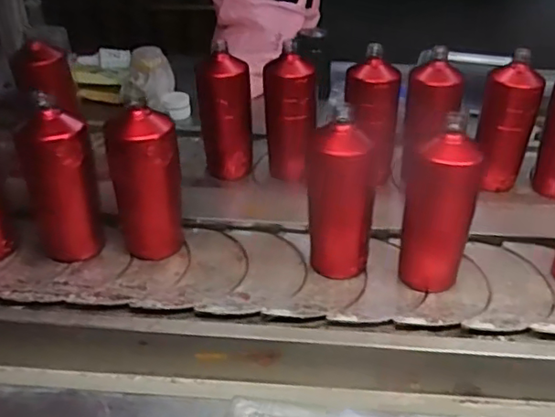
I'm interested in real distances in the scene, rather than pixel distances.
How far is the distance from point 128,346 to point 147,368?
4.0cm

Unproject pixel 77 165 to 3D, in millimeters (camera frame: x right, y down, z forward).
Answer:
(-244, -53, 737)

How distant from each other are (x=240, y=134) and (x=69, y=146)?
322mm

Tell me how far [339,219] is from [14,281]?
0.423 meters

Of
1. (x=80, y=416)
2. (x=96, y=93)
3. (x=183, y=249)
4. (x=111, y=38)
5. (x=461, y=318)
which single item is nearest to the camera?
(x=80, y=416)

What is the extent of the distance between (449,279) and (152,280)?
14.83 inches

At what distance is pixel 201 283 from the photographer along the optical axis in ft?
2.457

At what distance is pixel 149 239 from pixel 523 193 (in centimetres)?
58.3

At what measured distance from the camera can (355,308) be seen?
693 millimetres

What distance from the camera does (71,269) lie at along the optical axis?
792 mm

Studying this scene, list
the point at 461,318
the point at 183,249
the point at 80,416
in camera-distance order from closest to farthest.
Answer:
the point at 80,416, the point at 461,318, the point at 183,249

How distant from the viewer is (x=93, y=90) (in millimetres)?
1332

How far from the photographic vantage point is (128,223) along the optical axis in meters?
0.777

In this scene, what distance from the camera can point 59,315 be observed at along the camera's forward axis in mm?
698

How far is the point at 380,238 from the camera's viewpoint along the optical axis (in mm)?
835

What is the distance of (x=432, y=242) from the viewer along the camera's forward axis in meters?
0.686

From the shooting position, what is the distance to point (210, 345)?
65.3 cm

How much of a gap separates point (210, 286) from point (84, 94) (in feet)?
2.513

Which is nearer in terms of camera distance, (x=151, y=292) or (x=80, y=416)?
(x=80, y=416)

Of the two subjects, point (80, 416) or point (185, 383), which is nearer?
point (80, 416)

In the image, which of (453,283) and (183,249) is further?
(183,249)

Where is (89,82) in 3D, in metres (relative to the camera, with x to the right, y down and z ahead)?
(-0.415, -0.278, 1.331)

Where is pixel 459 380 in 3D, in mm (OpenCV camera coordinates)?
(204, 193, 646)
